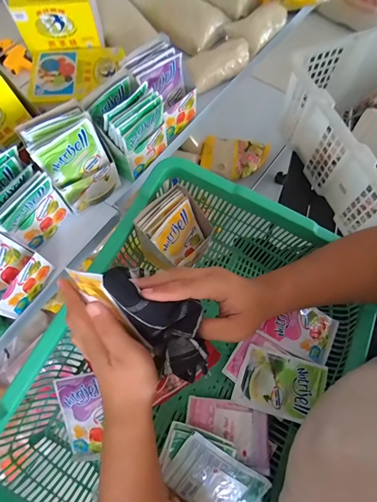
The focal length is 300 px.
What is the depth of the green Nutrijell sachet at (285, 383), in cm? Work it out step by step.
Edges: (239, 369), (320, 395)
Physical size ~ 11.2 cm
Apparent size = sqrt((320 - 239)**2 + (395 - 369)**2) = 85 px
Distance from the camera = focal length * physical size / apparent size = 300 * 11.2 / 85 = 39.5 cm
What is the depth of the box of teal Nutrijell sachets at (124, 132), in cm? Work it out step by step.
Edges: (110, 77), (155, 160)
Physical size ~ 13.6 cm
Apparent size = sqrt((155 - 110)**2 + (160 - 77)**2) = 94 px
Distance from the camera = focal length * physical size / apparent size = 300 * 13.6 / 94 = 43.4 cm
